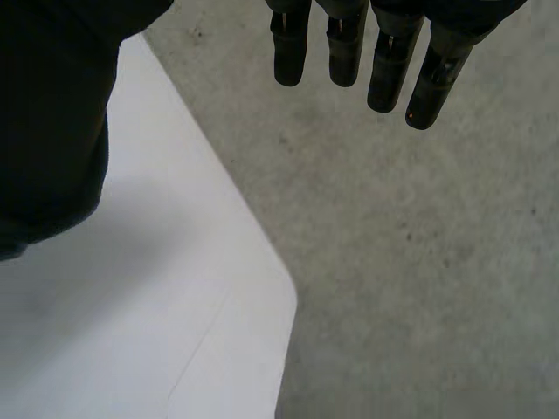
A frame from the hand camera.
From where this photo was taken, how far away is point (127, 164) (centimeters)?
33.9 cm
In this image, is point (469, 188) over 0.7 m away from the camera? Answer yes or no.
No
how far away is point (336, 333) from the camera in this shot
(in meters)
0.634 m
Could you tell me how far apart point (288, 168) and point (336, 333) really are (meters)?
0.320 m
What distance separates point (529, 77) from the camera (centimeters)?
45.7 cm
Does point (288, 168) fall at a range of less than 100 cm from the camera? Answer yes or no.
Yes
